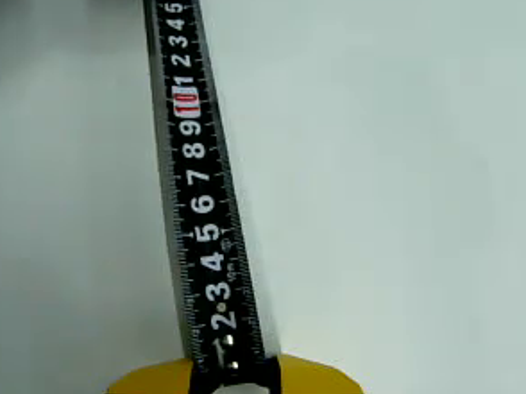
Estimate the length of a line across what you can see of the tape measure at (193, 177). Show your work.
True span ≈ 2.3 cm
Edges: (162, 184), (229, 171)
Span in pixels = √((229 - 162)² + (184 - 171)²) = 68 px
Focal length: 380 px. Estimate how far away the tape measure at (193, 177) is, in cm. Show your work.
Distance = focal length · true span / span in pixels = 380 · 2.3 / 68 = 12.9 cm
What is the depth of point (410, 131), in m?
0.15
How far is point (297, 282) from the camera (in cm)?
13.6
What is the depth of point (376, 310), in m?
0.13
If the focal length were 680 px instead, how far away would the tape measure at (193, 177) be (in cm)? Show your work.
Distance = focal length · true span / span in pixels = 680 · 2.3 / 68 = 23.0 cm
